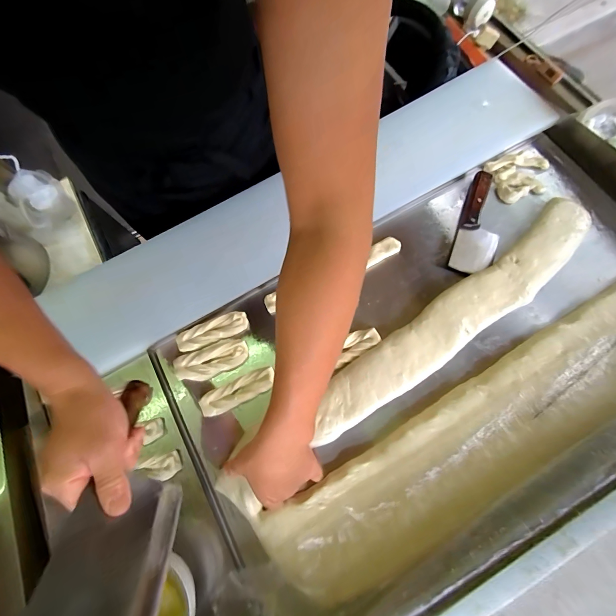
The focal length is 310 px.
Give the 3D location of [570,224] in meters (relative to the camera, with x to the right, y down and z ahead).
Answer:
(0.452, -0.144, 0.539)

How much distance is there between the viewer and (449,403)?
0.448 m

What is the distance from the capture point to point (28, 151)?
1734 mm

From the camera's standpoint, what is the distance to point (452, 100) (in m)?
0.780

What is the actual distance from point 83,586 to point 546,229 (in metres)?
0.734

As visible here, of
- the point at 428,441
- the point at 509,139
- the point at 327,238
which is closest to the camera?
the point at 327,238

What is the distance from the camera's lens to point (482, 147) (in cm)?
71.6

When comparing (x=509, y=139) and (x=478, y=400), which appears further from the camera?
(x=509, y=139)

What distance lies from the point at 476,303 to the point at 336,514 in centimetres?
36.3

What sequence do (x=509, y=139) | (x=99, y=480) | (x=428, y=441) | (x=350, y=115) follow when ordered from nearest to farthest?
(x=350, y=115)
(x=99, y=480)
(x=428, y=441)
(x=509, y=139)

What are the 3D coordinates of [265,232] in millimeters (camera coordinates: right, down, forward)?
(-88, -156, 645)

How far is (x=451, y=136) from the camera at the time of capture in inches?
31.32

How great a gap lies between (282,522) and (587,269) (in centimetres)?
64.6

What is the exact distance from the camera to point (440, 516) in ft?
1.273

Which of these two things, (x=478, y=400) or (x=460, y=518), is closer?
(x=460, y=518)

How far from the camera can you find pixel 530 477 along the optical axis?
1.262 feet

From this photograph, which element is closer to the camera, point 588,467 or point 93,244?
point 588,467

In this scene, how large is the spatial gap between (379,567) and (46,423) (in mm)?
529

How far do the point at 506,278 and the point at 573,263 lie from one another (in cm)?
16.5

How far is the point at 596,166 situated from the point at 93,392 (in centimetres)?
91.9

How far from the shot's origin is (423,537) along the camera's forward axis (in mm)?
379

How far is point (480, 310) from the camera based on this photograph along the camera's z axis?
480 millimetres

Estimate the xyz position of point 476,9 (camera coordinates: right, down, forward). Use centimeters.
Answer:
(45.4, -80.2, 84.2)
